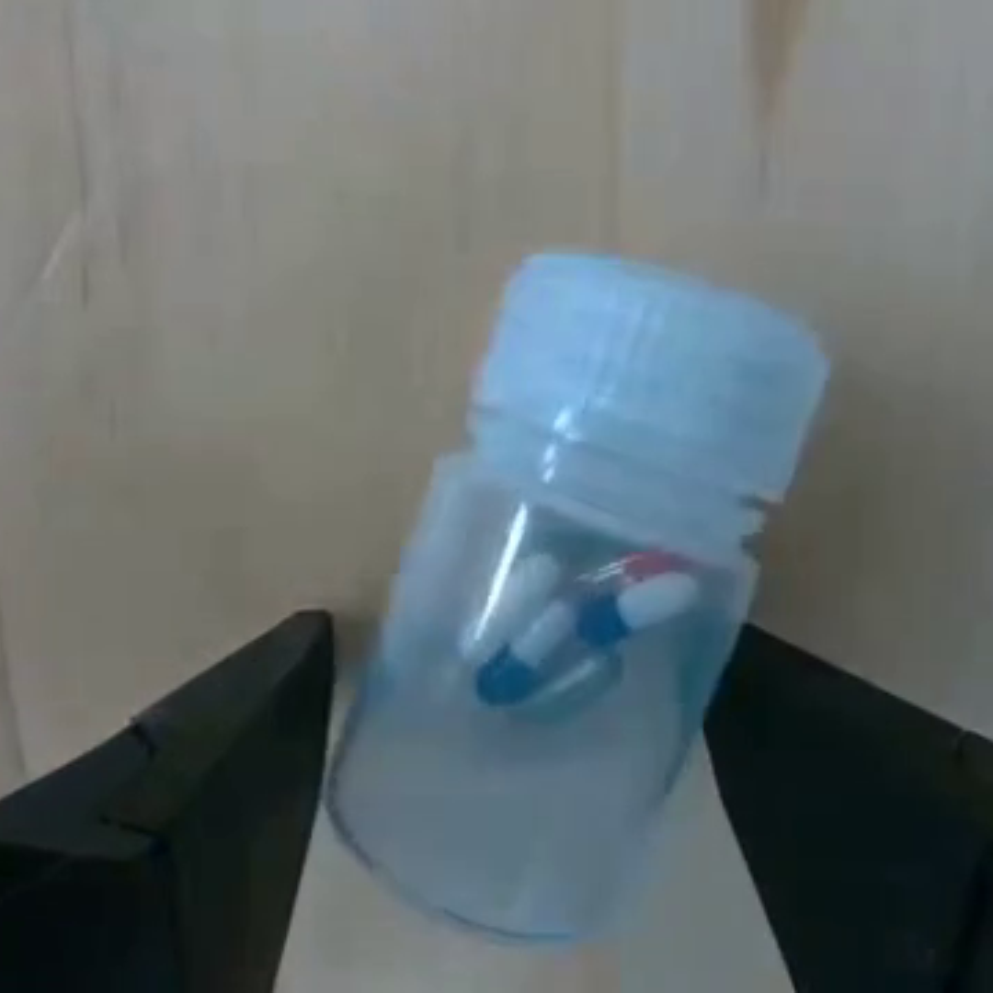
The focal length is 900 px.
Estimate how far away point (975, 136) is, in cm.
9.9
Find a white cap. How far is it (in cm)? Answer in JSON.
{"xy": [644, 362], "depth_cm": 8.4}
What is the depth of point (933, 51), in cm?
9.7
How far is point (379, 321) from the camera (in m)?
0.100
